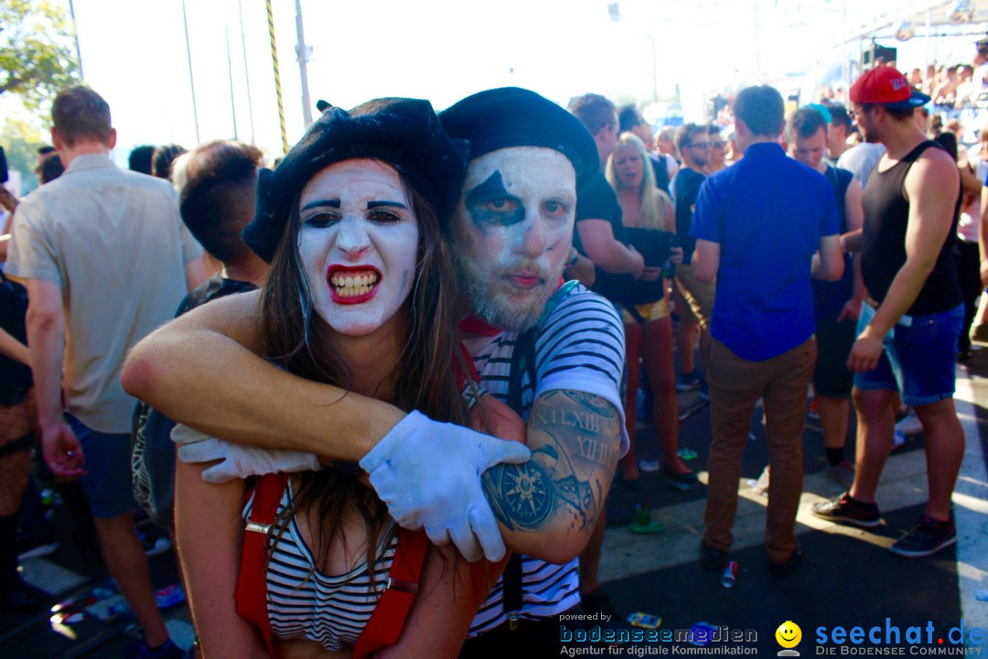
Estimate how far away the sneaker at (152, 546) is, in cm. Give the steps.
Edge pixels: (141, 544), (171, 544)
Real span across the line of sight: about 17.7 cm
Span in pixels = 171 - 141 = 30 px
Focal length: about 680 px
Distance = focal length * real span / span in pixels = 680 * 17.7 / 30 = 401.2 cm
